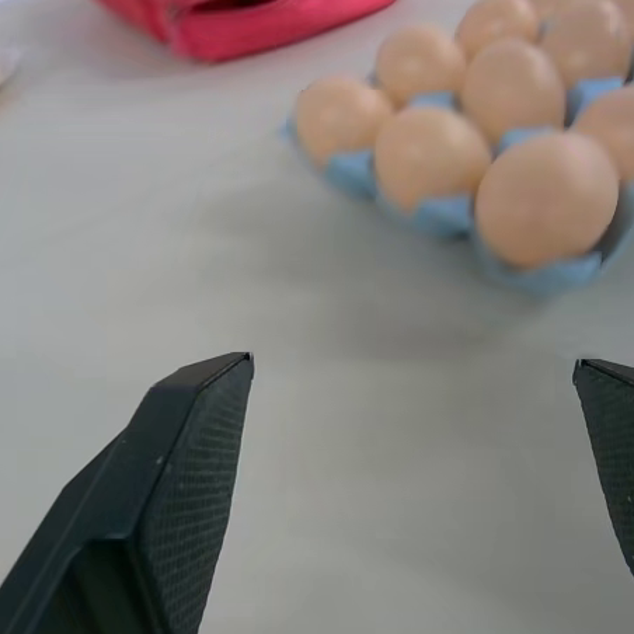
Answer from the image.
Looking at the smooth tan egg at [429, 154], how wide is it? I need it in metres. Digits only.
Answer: 0.040
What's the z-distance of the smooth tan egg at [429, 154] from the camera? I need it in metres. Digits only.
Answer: 0.183
